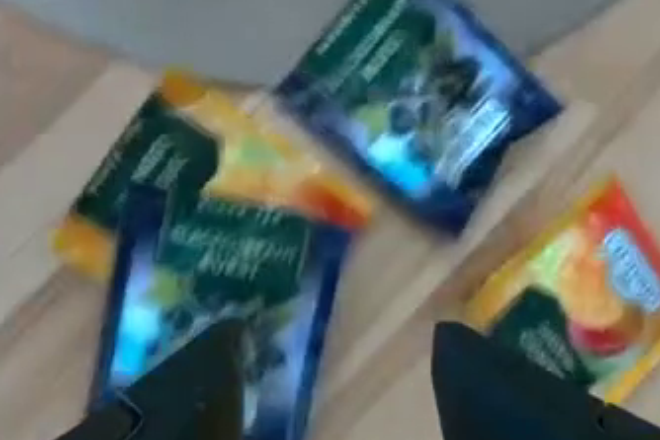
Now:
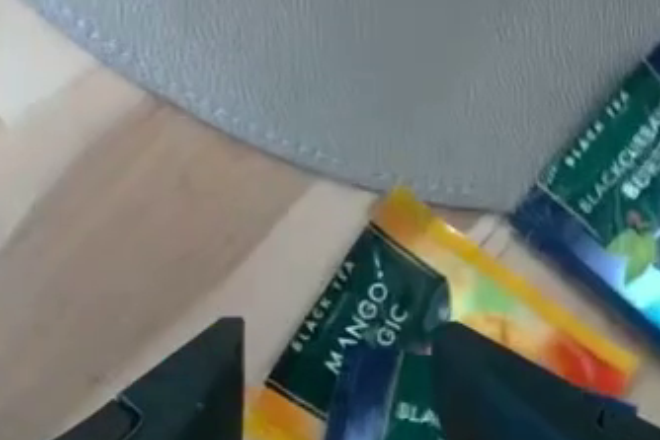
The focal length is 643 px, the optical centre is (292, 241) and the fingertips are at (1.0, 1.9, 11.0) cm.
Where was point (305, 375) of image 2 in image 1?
[101, 210]
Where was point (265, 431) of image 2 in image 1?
[69, 251]
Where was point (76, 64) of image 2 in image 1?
out of view
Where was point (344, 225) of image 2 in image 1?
[137, 96]
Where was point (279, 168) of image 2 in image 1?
[84, 50]
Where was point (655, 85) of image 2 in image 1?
out of view
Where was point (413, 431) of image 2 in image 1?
[184, 250]
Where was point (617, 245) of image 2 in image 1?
[359, 115]
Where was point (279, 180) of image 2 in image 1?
[83, 59]
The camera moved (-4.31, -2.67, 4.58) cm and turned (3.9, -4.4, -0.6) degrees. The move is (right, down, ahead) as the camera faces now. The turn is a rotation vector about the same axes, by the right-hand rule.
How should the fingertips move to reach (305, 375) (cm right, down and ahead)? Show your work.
Match in image 1: (101, 210)
Lens distortion: small
Without the rotation = (101, 210) rotated by (-3.9, 4.4, 0.6) degrees = (154, 252)
Disparity in x = 154 - 305 = -151 px
Pixels from centre = 154 - 292 = -138 px
Depth = (focal length * move right - pixels from centre * move ahead) / disparity = (643 * (-4.31) - (-138) * 4.58) / (-151) = (-2771.33 - (-632.04)) / (-151) = -2139.29 / (-151) = 14.2 cm
Right of the camera = (x - centre x) * depth / focal length = (305 - 292) * 14.2 / 643 = 0.3 cm
Down from the camera = (y - centre y) * depth / focal length = (375 - 241) * 14.2 / 643 = 3.0 cm
From the fingertips = (right, down, depth) - fingertips = (0.3, 3.0, 14.2) - (1.0, 1.9, 11.0) = (-0.7, 1.1, 3.2) cm
Between the fingers? no
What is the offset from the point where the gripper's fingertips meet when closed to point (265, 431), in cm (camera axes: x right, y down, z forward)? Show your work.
Match in image 1: (69, 251)
Lens distortion: small
Without the rotation = (69, 251) rotated by (-3.9, 4.4, 0.6) degrees = (122, 292)
Disparity in x = 122 - 265 = -143 px
Pixels from centre = 122 - 292 = -170 px
Depth = (focal length * move right - pixels from centre * move ahead) / disparity = (643 * (-4.31) - (-170) * 4.58) / (-143) = (-2771.33 - (-778.6)) / (-143) = -1992.73 / (-143) = 13.9 cm
Right of the camera = (x - centre x) * depth / focal length = (265 - 292) * 13.9 / 643 = -0.6 cm
Down from the camera = (y - centre y) * depth / focal length = (431 - 241) * 13.9 / 643 = 4.1 cm
From the fingertips = (right, down, depth) - fingertips = (-0.6, 4.1, 13.9) - (1.0, 1.9, 11.0) = (-1.6, 2.2, 2.9) cm
Between the fingers? no
